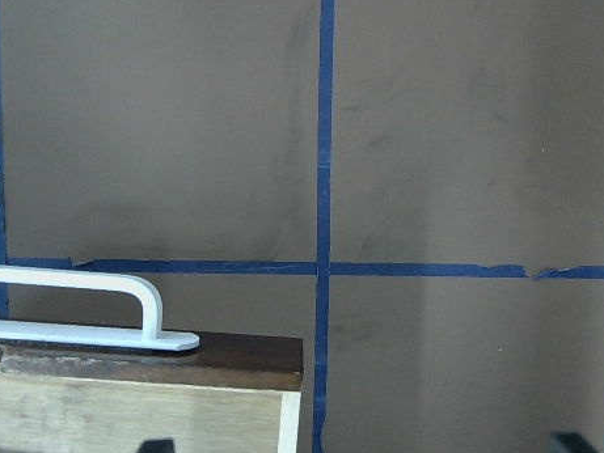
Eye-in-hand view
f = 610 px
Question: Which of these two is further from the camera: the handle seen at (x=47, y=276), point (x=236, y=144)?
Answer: Point (x=236, y=144)

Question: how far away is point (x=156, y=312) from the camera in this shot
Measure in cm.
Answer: Approx. 31.1cm

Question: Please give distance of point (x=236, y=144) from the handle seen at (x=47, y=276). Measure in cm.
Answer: Approx. 18.4cm

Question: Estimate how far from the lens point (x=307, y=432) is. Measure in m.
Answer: Approx. 0.477m

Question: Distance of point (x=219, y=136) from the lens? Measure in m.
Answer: Approx. 0.450m

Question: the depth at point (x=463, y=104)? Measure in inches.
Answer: Approx. 17.5in

